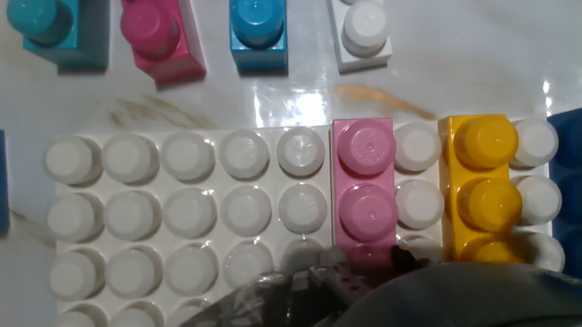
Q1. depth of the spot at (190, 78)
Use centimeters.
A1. 26.4 cm.

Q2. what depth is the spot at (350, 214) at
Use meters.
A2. 0.188 m.

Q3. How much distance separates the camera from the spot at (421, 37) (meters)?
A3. 0.265 m.

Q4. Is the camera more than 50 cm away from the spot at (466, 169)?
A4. Nope.

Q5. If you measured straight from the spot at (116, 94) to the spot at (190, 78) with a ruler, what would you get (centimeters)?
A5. 4.8 cm.

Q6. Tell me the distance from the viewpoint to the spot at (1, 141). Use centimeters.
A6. 26.0 cm.

